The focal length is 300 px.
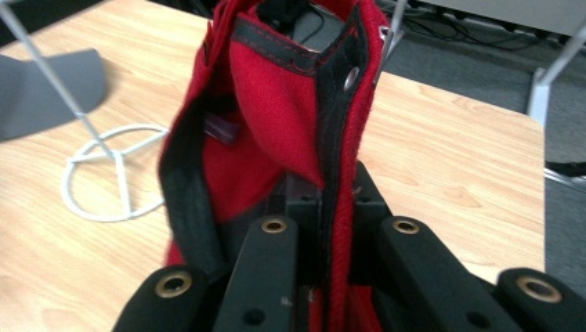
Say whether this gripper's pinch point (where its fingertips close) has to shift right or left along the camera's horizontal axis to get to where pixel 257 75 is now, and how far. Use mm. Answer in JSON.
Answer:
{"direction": "left", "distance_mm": 23}

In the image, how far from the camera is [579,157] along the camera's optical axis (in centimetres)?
115.8

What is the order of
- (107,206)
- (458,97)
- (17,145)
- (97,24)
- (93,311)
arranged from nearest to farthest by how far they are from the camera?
(93,311) < (107,206) < (17,145) < (458,97) < (97,24)

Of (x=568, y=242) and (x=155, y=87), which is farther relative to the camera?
(x=568, y=242)

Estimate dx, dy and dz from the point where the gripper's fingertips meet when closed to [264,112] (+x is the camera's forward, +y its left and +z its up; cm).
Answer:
(0.2, 1.9, 2.7)

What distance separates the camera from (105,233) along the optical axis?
29.5cm

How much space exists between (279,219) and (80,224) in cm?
31.0

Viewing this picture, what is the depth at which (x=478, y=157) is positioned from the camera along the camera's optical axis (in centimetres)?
36.6

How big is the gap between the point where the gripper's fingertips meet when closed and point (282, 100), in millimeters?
33

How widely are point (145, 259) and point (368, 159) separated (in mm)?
259

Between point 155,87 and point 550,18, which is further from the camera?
point 550,18

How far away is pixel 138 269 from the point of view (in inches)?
10.79

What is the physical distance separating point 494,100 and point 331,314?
1627mm

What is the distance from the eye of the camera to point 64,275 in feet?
0.881

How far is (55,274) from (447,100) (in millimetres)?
504

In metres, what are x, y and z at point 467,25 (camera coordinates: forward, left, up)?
(1.796, -1.056, 0.843)

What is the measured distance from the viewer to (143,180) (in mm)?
335

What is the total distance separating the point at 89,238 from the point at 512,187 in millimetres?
453

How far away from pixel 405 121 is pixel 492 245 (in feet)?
0.598

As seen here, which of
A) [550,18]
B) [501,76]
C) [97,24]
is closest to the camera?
[97,24]

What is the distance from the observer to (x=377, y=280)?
0.247 feet

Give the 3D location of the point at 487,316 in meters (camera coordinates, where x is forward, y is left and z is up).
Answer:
(0.047, -0.030, -0.024)

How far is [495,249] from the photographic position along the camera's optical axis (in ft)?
0.957

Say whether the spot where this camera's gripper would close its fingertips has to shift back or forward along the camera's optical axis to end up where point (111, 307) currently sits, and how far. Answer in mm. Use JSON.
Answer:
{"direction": "forward", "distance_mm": 141}

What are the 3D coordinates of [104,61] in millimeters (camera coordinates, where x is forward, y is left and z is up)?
(477, 301, 166)

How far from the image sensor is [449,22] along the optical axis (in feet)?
5.946

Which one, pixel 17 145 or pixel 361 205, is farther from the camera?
pixel 17 145
